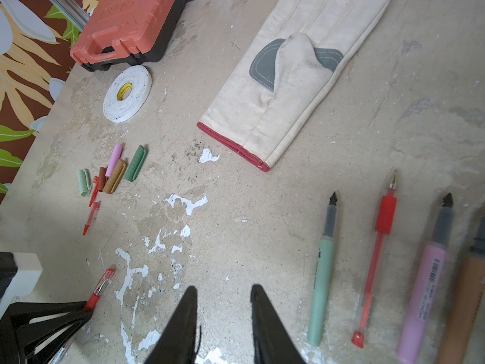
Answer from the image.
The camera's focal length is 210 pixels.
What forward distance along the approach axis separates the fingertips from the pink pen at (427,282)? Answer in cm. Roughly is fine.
4 cm.
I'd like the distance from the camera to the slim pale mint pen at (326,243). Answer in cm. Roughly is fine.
18 cm.
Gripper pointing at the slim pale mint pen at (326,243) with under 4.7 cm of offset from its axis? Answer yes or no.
No.
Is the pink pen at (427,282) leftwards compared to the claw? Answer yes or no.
No.
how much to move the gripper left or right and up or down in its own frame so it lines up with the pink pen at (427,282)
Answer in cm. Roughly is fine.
15 cm to the right and 4 cm down.
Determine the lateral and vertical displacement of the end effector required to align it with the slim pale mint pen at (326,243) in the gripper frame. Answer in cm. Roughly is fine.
9 cm to the right and 4 cm down.
